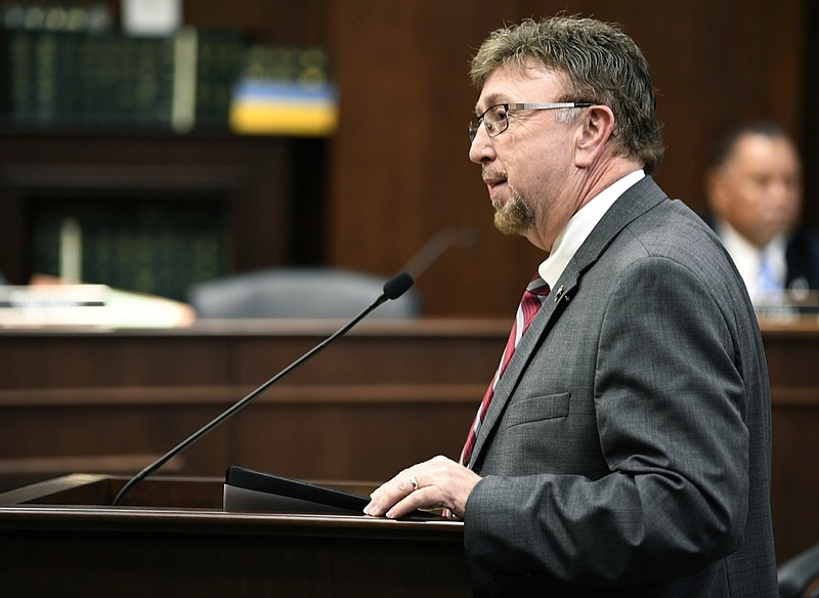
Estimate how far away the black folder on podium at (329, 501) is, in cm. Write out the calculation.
Edges: (223, 505), (439, 514)
True size parallel to the image plane ≈ 22.9 cm
Size in the image = √((439 − 223)² + (514 − 505)²) = 216 px
Focal length ≈ 4660 px
Depth = focal length × true size / size in the image = 4660 × 22.9 / 216 = 494.0 cm
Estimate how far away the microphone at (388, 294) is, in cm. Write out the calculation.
Edges: (113, 505), (410, 276)
True size parallel to the image plane ≈ 41.5 cm
Size in the image = √((410 − 113)² + (505 − 276)²) = 375 px
Depth = focal length × true size / size in the image = 4660 × 41.5 / 375 = 515.7 cm
